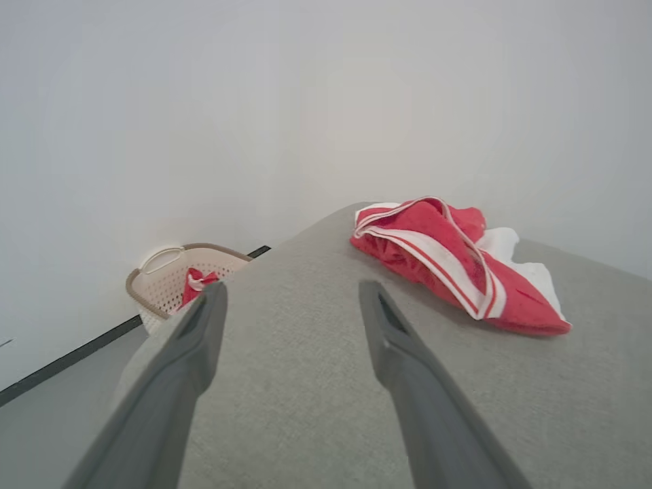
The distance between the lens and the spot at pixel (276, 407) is 23.0 cm.
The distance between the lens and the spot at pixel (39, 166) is 48.2 cm.
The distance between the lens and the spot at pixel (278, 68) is 74.9 cm.
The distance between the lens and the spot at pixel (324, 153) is 78.6 cm.
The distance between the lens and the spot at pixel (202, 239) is 84.3 cm.
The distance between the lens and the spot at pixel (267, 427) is 21.8 cm.
